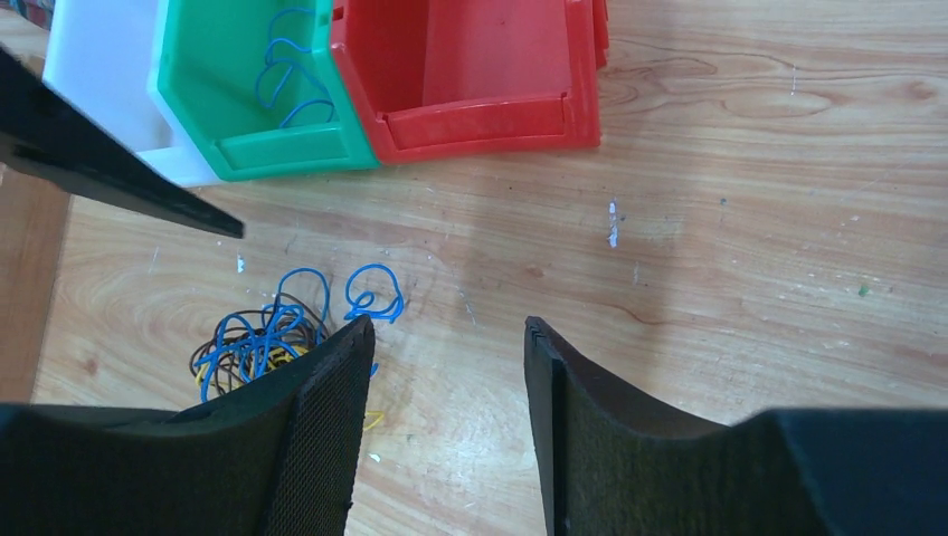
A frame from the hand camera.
Prompt: to reach the bright green bin at (211,64) do the jaws go right?
A. No
B. Yes
Response: A

Prompt: Check the distance from my fingertips to the red bin at (468,72).
A. 19.1cm
B. 8.8cm
C. 28.1cm
D. 13.0cm
Response: A

Prompt: How much further along its pointing direction must the tool tip go to reach the level of the bright green bin at (211,64)?
A. 20.2cm
B. 36.9cm
C. 11.1cm
D. 6.1cm
Response: A

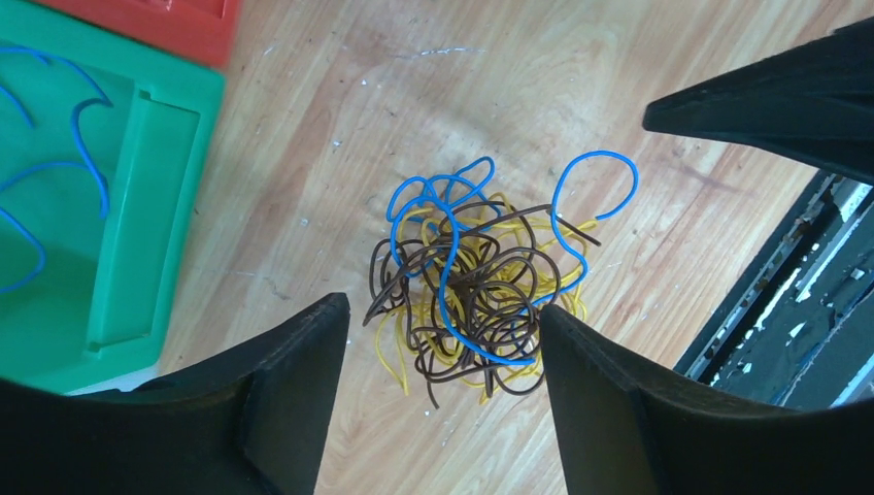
Prompt: to reach the bright green bin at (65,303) do the jaws go right?
A. Yes
B. No
Response: B

Prompt: How much further along its pointing direction must the tool tip go to reach the level of the bright green bin?
Response: 1.5cm

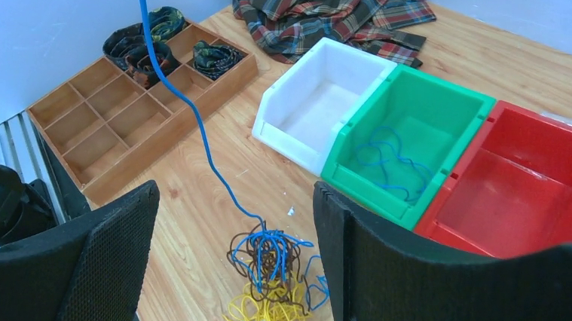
Prompt: to reach the white bin at (319,92) do the jaws go right?
A. Yes
B. No
Response: A

Prompt: How much further along its pointing direction must the tool tip go to reach the level of the wooden divider tray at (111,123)?
A. 6.0cm
B. 2.8cm
C. 28.8cm
D. 13.2cm
Response: C

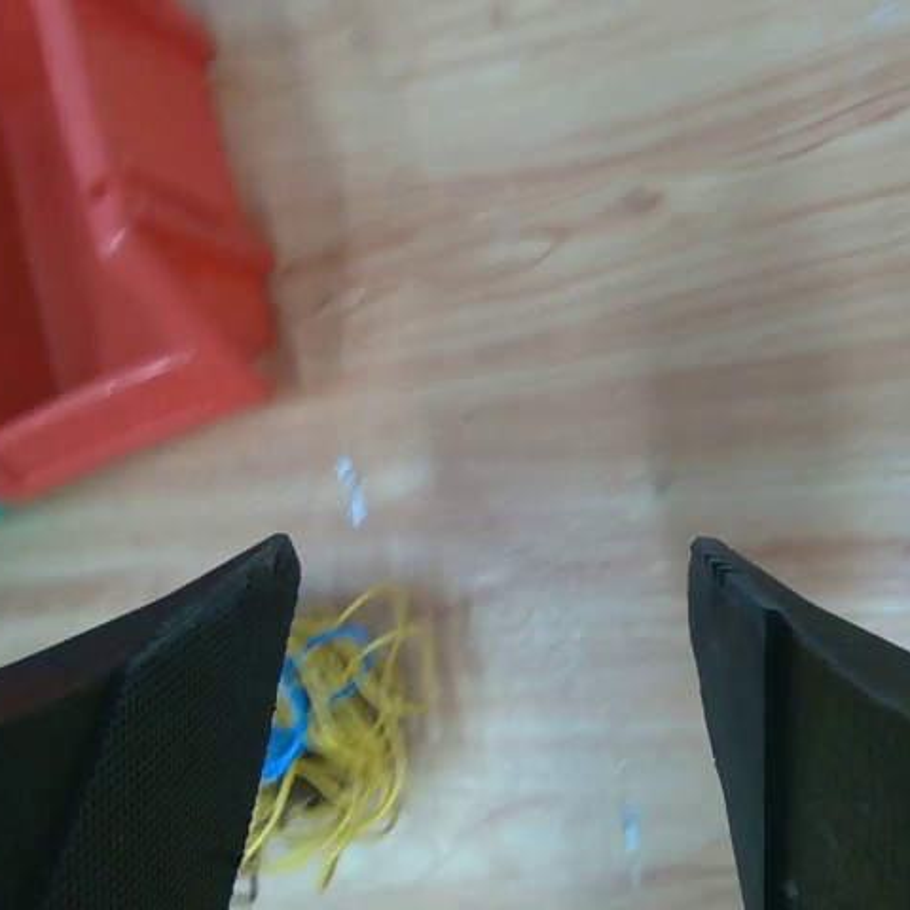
Prompt: to reach the red bin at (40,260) do the jaws go right?
A. Yes
B. No
Response: B

Prompt: How much further along its pointing direction must the tool tip go to reach the level of the red bin?
A. 19.0cm
B. 39.3cm
Response: A

